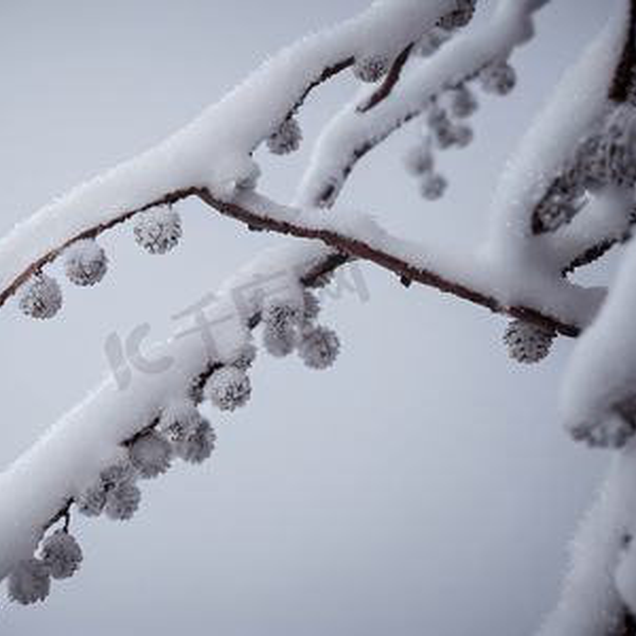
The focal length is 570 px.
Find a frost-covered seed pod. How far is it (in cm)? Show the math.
Position in the image: (624, 145)
Edge pixels: (615, 181), (634, 107)
Span in the image = sqrt((634 - 615)**2 + (181 - 107)**2) = 76 px
Actual span ~ 1.6 cm
Depth = focal length * actual span / span in the image = 570 * 1.6 / 76 = 12.0 cm
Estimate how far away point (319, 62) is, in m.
0.165
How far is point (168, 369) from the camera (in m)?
0.162
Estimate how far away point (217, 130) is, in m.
0.158
